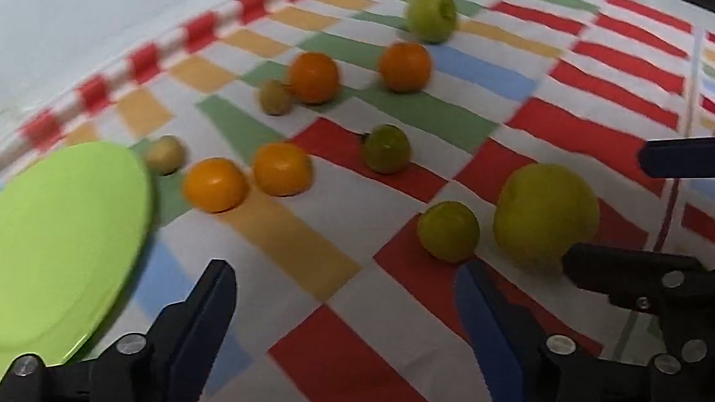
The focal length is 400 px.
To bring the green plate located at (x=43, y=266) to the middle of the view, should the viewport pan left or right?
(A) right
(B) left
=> B
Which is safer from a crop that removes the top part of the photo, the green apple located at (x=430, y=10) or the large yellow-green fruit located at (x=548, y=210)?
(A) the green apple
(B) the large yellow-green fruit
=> B
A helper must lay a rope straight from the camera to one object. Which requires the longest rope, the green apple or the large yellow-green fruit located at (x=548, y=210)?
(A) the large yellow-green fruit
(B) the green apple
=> B
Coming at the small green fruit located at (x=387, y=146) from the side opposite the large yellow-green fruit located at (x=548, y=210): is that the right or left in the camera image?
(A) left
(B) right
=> A
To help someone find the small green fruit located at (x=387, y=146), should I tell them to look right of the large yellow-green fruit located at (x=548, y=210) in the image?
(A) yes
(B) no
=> B
